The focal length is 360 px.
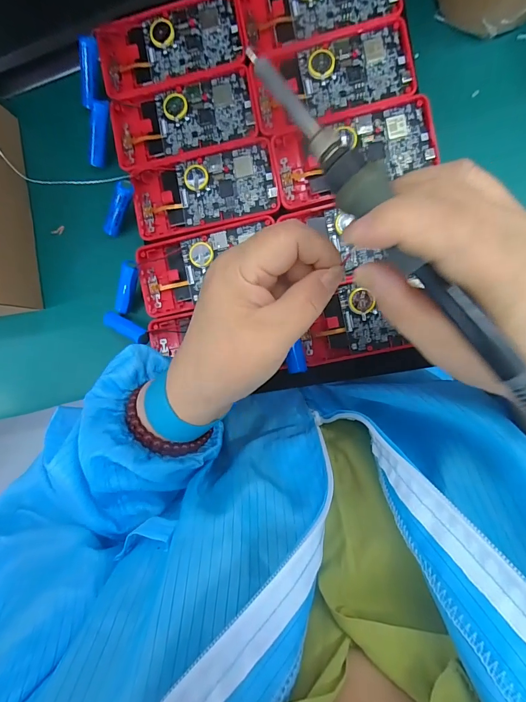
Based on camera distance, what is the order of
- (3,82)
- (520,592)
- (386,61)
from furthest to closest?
1. (3,82)
2. (386,61)
3. (520,592)

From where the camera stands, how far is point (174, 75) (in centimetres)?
30.3

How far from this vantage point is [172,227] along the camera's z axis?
312mm

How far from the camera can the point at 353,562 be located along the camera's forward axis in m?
0.188

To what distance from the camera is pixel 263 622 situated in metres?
0.153

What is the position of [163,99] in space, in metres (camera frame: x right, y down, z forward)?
(-0.084, -0.212, 0.304)

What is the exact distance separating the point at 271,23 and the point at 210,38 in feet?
0.171

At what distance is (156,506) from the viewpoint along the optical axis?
25.1cm

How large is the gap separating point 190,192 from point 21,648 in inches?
12.43

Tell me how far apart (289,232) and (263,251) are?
0.053 feet

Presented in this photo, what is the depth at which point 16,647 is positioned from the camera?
0.604ft

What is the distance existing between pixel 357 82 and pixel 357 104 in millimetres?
16

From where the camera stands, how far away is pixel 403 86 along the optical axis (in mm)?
278

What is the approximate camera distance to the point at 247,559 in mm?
192

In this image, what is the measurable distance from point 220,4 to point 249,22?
0.095 feet

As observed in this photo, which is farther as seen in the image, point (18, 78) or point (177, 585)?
point (18, 78)

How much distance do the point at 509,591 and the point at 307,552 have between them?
8.1 cm

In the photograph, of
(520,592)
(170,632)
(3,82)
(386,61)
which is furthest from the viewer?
(3,82)

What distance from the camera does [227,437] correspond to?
0.321m

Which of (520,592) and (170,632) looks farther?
(170,632)

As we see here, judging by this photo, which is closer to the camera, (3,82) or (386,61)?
(386,61)

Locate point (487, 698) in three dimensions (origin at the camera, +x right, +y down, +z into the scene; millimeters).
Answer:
(82, 126, 131)

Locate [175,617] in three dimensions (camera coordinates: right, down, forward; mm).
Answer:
(-41, 124, 167)
